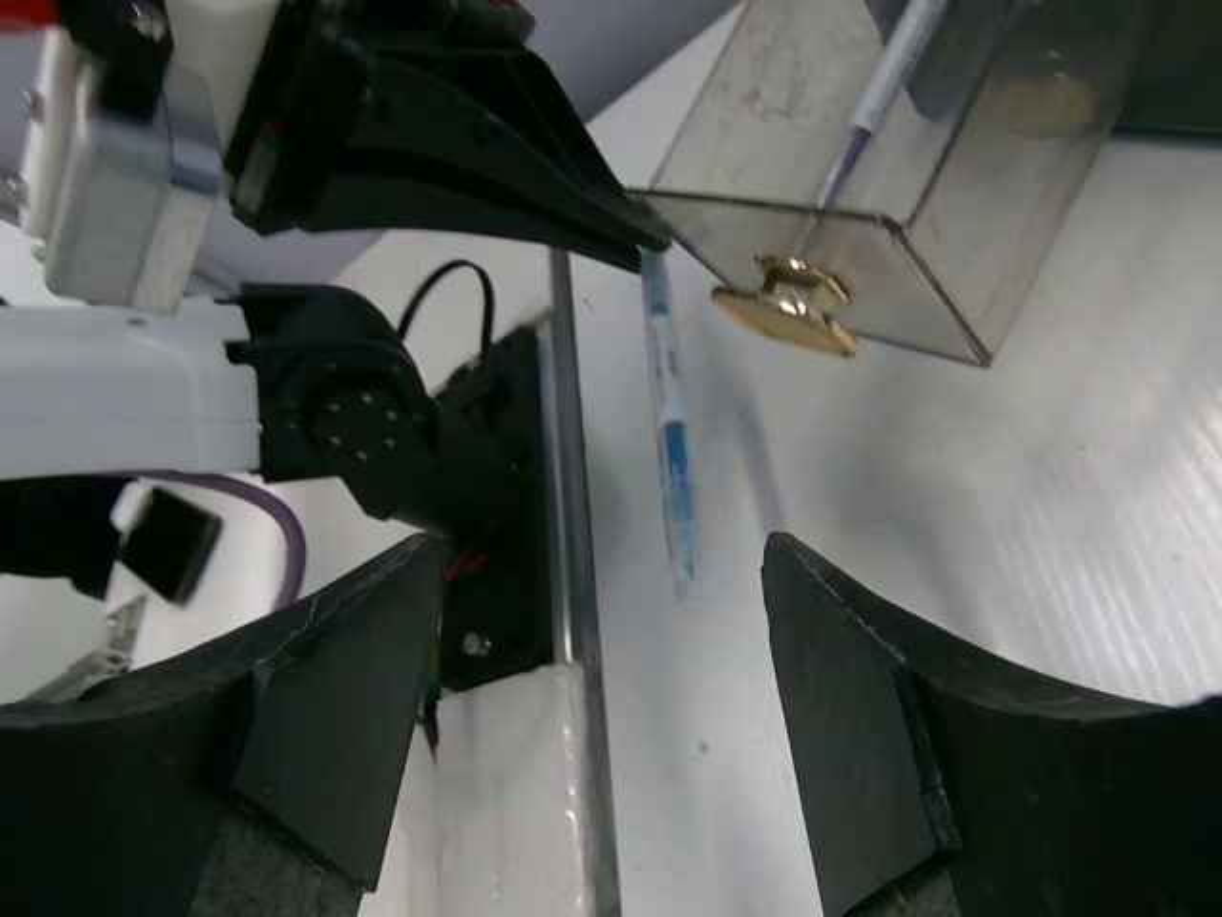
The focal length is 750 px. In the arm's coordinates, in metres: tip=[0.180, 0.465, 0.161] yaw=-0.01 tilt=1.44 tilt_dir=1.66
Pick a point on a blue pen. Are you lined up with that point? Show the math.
Blue pen: at (655, 285)
Spot straight below the gripper: (682, 588)
Offset right in the picture ~ -0.016 m
Offset up in the picture ~ 0.111 m
Picture right, in the arm's axes = (cos(yaw), sin(yaw)) = (cos(-0.01), sin(-0.01)) = (1.000, -0.010)
Picture up, in the arm's axes = (-sin(yaw), cos(yaw)) = (0.010, 1.000)
Move = offset right * picture right + offset up * picture up = -0.016 * (1.000, -0.010) + 0.111 * (0.010, 1.000) = (-0.015, 0.111) m
Target = tip + move = (0.180, 0.465) + (-0.015, 0.111) = (0.165, 0.576) m
Distance to move = sqrt((-0.015)**2 + 0.111**2) = 0.112 m
Lined up (within 0.02 m)? 0.112 >= 0.02, so no
